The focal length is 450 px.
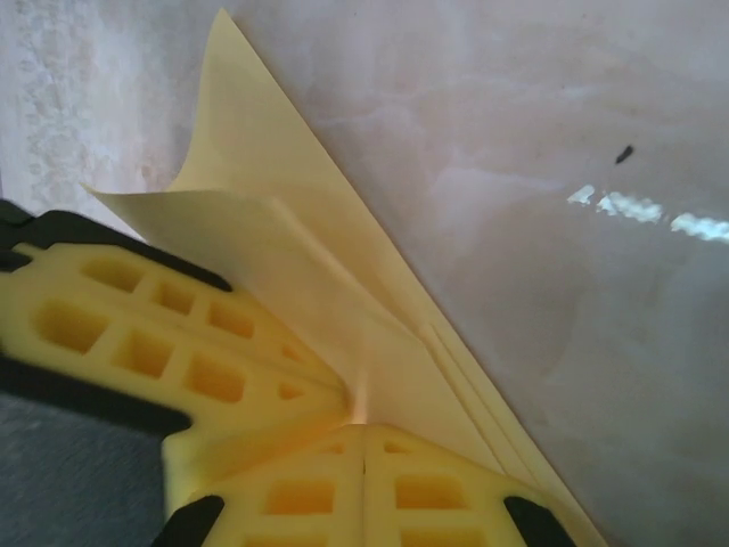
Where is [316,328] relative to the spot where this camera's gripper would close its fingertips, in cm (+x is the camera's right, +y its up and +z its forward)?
(-1.2, 2.4, 0.9)

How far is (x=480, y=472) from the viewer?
7.0 cm

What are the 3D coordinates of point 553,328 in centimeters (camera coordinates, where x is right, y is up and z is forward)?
(2.8, -0.7, 6.6)

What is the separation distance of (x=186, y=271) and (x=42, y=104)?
28.1 cm

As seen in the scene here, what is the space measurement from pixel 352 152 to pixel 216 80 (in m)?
0.059

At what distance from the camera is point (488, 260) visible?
2.83 inches

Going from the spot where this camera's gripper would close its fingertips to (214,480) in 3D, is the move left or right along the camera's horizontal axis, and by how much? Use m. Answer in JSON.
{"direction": "left", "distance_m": 0.024}

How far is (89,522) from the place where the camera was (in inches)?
2.49

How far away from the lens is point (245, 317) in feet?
0.339

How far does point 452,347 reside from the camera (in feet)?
0.258

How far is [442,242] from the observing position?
78mm

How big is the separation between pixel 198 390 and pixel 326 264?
36 mm

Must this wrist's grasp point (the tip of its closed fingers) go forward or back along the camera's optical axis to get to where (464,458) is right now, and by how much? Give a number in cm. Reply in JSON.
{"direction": "back", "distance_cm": 1.7}

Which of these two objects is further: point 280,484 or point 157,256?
point 157,256

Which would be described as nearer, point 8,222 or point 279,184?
point 8,222

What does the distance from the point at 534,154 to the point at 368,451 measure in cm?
5.5

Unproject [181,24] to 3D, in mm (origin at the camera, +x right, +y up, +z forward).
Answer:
(-57, 79, 137)

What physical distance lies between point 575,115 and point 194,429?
2.78 inches

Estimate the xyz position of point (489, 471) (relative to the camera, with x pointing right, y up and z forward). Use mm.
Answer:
(20, -31, 71)

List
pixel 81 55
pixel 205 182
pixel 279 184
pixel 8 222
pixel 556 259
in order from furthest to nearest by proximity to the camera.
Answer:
pixel 81 55 > pixel 205 182 > pixel 279 184 > pixel 8 222 > pixel 556 259

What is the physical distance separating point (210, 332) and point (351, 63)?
6.0 cm

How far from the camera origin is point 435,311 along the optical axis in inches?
3.16

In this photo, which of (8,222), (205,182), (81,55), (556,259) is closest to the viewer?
(556,259)

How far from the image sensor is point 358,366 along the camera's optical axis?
95 millimetres

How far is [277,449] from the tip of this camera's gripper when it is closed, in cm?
2.3

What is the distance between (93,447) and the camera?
0.061m

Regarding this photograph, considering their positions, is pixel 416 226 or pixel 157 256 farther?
pixel 157 256
